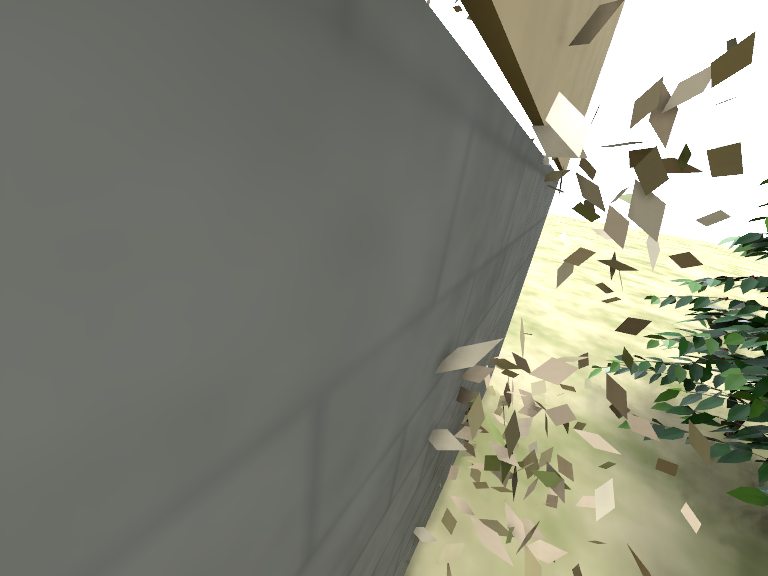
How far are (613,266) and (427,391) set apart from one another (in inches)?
32.20

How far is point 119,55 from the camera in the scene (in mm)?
71

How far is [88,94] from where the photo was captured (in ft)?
0.226

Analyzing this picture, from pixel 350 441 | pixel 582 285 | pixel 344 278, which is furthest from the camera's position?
pixel 582 285

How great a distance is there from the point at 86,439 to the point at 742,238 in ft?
10.870

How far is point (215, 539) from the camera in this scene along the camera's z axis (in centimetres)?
15.6

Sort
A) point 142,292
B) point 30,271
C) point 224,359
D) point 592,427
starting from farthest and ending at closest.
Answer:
point 592,427, point 224,359, point 142,292, point 30,271

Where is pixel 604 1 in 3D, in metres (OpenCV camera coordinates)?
(0.547, -0.711, 0.723)

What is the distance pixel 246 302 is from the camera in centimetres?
12.5

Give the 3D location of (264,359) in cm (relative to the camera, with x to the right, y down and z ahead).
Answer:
(-5.9, 3.6, 14.5)

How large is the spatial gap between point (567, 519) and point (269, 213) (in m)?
2.118

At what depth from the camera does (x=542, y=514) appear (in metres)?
1.523

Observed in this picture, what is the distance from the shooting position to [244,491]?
0.538ft

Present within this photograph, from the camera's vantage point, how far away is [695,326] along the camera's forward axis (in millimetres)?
4345

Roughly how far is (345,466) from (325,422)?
9.5 centimetres

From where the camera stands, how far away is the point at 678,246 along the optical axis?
1366.0cm

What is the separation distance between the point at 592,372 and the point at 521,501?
160.1 cm

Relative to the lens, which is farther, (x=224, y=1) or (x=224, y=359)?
(x=224, y=359)

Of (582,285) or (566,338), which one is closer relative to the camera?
(566,338)

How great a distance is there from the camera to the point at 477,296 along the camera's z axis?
0.615 m

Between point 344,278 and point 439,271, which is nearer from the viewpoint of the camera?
point 344,278

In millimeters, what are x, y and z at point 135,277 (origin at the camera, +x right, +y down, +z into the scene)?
(-75, -3, 88)

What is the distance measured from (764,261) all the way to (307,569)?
21.033 m
